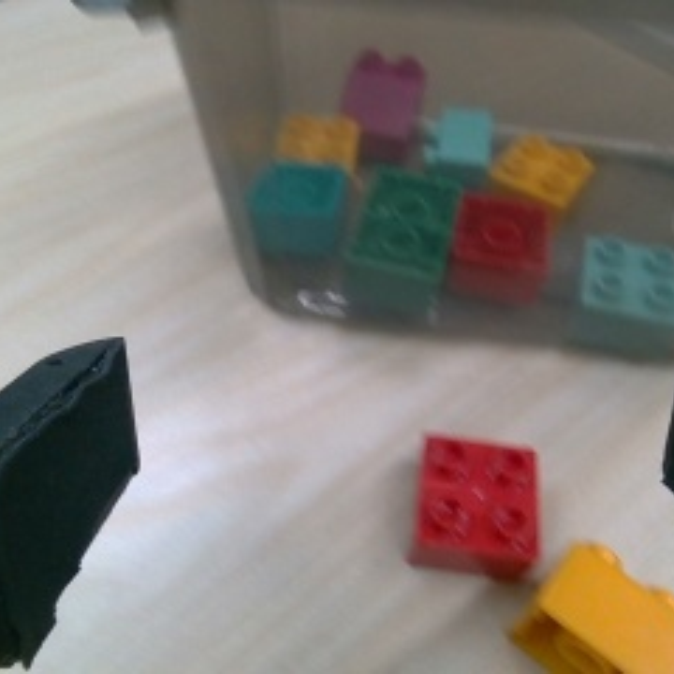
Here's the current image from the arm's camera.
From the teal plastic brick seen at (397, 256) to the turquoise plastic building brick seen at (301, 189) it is 4 cm.
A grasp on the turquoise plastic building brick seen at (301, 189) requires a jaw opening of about 3 cm.
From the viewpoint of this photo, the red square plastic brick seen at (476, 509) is 16 cm away.
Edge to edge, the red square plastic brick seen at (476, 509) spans 3 cm.
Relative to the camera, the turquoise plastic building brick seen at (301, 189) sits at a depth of 17 cm.
